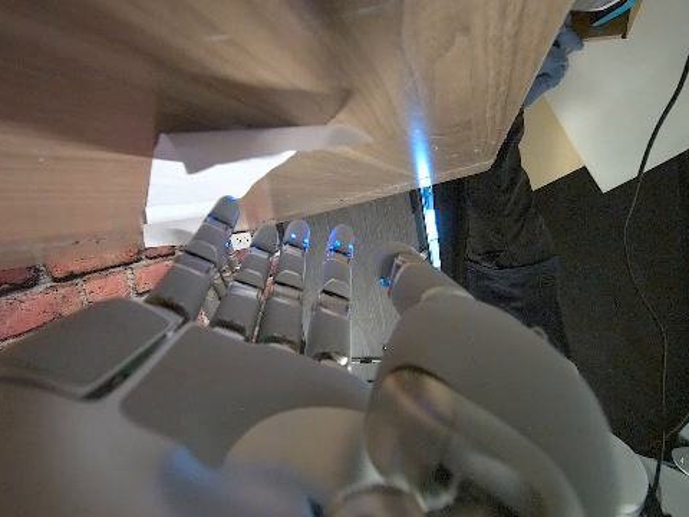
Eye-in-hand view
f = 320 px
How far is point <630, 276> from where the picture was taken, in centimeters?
Somewhere near 167.0 cm.
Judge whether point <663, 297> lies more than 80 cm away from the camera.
yes
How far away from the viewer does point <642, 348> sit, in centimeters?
Roughly 170.9 cm from the viewpoint.
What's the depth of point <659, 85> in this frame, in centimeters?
It's 148.0 cm away.
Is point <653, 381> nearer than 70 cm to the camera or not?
no
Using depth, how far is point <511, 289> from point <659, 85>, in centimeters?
Straight line: 105.9 cm.
